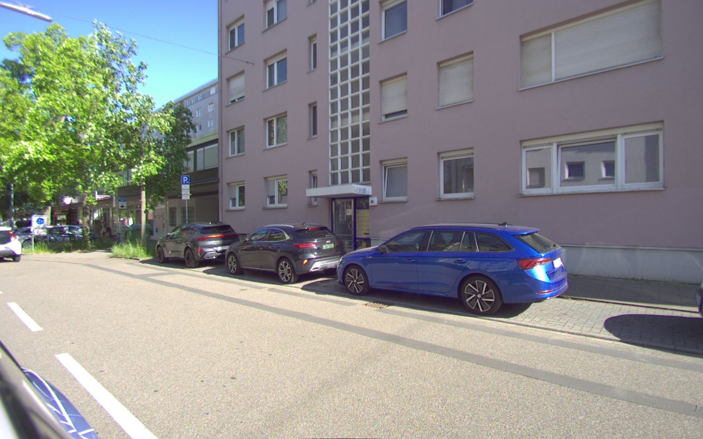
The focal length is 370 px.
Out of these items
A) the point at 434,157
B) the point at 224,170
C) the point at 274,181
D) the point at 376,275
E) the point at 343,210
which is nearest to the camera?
the point at 376,275

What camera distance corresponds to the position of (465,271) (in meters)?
6.14

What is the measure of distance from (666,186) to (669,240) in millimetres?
1148

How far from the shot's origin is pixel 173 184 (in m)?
20.7

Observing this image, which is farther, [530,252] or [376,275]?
[376,275]

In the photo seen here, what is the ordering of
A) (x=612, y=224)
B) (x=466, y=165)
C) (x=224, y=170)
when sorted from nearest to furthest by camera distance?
(x=612, y=224) → (x=466, y=165) → (x=224, y=170)

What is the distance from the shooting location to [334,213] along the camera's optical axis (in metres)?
14.5

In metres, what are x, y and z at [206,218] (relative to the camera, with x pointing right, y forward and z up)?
(-11.09, 29.03, 0.01)

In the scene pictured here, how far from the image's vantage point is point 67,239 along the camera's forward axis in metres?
23.6

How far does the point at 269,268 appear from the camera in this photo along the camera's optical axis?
987 cm

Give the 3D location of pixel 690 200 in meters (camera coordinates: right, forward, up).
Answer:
(7.07, 7.50, 0.35)

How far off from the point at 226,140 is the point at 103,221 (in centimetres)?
2987

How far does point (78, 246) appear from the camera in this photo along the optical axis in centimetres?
2177

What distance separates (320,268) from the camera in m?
9.26

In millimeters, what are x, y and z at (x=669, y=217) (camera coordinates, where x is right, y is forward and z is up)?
(6835, 7714, 27)

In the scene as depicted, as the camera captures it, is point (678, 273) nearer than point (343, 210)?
Yes

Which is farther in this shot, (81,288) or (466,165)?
(466,165)

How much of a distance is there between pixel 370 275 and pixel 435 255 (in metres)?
1.50

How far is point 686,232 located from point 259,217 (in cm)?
1501

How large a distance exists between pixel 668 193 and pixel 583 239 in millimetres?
1831

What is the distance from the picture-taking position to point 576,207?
884cm

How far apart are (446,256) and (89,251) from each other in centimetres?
2317

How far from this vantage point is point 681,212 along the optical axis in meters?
7.60
